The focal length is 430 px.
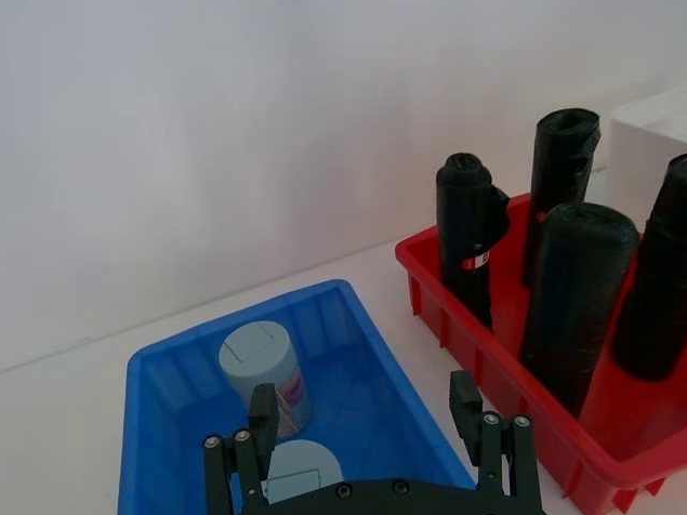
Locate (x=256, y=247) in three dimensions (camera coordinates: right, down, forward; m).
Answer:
(-0.090, -0.011, 0.444)

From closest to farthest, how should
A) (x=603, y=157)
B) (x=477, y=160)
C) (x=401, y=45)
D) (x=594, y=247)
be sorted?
(x=594, y=247) → (x=477, y=160) → (x=401, y=45) → (x=603, y=157)

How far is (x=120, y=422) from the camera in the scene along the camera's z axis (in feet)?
1.17

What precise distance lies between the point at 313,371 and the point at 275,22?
29.1cm

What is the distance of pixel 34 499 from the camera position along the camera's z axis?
31.4 cm

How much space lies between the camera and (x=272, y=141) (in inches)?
15.42

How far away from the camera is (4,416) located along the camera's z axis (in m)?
0.37

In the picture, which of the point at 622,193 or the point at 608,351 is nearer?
the point at 608,351

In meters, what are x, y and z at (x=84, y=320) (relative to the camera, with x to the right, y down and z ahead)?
(-0.253, 0.062, 0.417)

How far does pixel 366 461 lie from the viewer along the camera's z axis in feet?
0.97

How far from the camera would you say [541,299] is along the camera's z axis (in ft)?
0.78

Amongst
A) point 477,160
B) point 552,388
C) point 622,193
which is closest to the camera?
point 552,388

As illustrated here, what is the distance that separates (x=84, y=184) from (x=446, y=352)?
0.34 meters

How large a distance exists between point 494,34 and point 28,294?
504 millimetres

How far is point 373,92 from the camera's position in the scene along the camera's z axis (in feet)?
1.32

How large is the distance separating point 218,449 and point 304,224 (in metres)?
0.31

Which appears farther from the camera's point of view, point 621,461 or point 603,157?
point 603,157

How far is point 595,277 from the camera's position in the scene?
0.688 feet

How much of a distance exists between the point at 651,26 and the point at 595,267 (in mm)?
445

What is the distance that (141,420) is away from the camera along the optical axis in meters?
0.27

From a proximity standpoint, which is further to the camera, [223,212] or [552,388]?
[223,212]

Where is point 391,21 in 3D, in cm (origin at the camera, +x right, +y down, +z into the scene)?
(4.2, -21.0, 37.4)

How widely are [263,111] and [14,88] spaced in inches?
7.11
